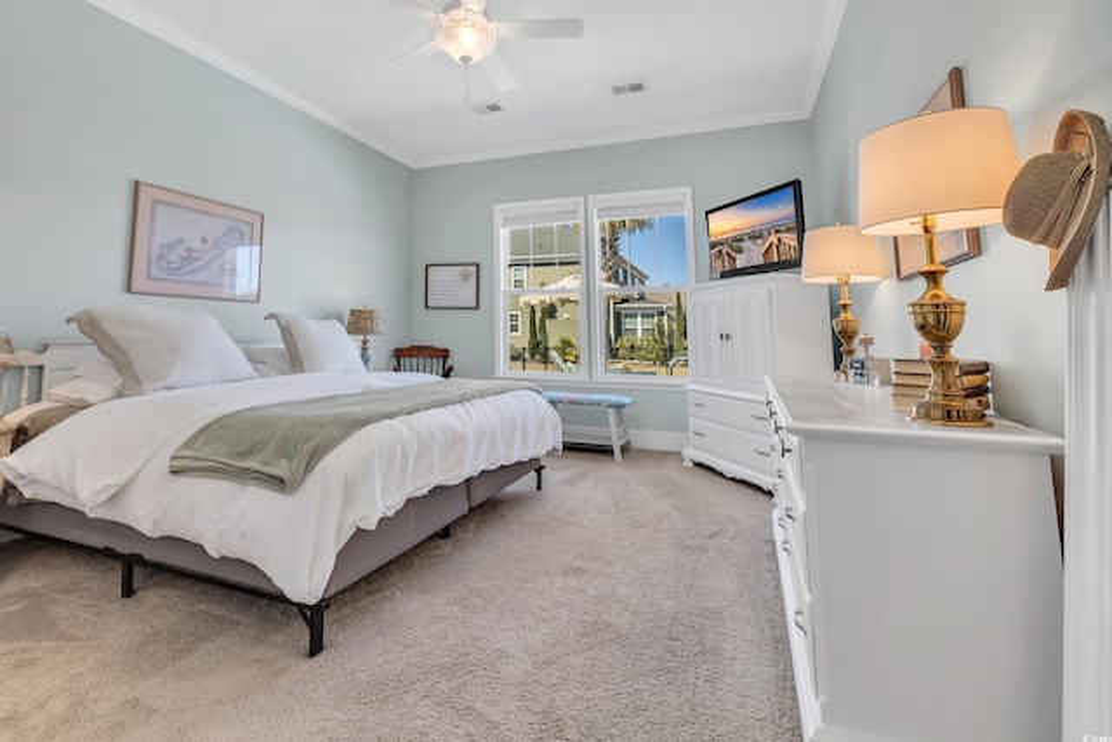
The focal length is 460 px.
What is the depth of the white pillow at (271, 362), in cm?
316.8
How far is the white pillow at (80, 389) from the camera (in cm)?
210.0
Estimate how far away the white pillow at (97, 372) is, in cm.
227.1
